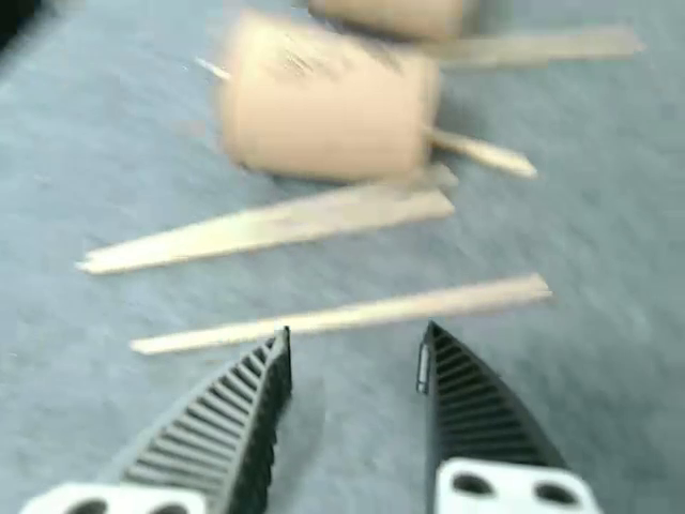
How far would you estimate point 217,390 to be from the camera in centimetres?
10.2

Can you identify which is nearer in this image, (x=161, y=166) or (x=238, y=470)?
(x=238, y=470)

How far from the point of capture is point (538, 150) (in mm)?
213

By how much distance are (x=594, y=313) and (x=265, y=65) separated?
0.160 m

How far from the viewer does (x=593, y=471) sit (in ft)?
0.593

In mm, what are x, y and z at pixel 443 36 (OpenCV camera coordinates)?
(52, -101, 230)

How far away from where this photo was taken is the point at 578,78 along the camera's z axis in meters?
0.220

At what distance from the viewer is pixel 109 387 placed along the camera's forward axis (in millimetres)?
205

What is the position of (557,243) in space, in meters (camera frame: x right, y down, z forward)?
(0.094, -0.004, 0.205)

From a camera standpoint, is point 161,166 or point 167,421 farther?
point 161,166

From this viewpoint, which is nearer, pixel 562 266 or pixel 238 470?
pixel 238 470

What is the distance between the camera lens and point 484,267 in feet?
0.671

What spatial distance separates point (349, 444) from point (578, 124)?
0.168m

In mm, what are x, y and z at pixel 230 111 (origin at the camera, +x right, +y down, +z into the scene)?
(-38, -53, 184)

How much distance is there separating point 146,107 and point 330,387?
0.162 meters

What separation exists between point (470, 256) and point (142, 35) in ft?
0.654

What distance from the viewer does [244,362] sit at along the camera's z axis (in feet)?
0.367

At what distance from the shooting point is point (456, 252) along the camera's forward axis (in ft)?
0.680

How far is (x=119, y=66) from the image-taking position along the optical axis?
250 millimetres

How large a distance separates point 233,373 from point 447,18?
0.627ft

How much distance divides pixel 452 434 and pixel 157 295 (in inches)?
6.25
